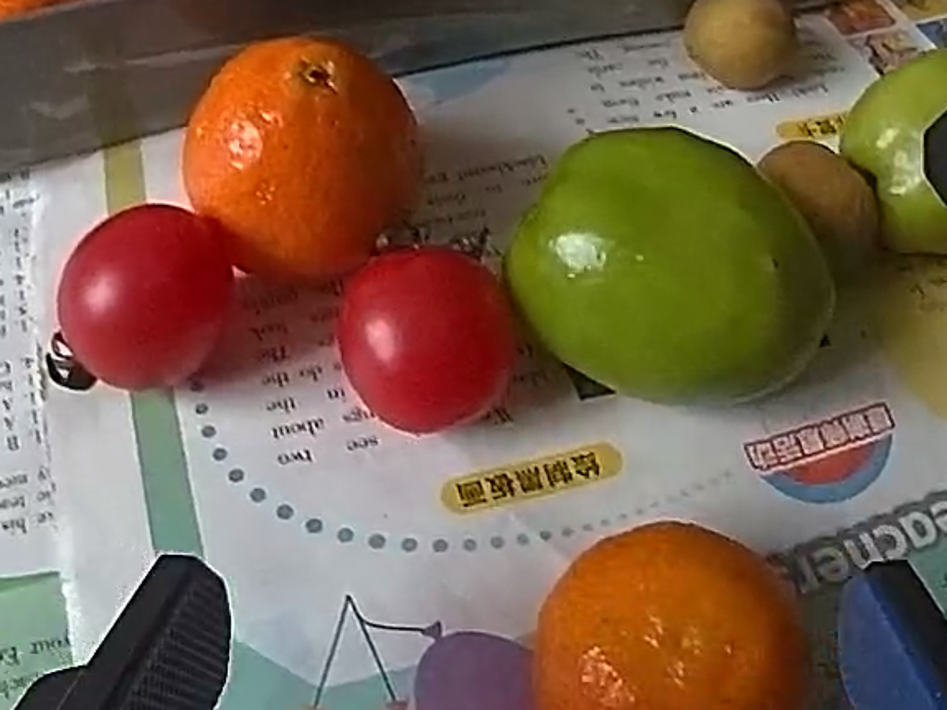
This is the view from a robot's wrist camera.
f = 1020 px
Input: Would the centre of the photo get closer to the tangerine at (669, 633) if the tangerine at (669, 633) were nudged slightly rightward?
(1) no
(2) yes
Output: (1)
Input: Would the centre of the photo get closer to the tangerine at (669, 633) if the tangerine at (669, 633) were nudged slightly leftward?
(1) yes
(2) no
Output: (1)
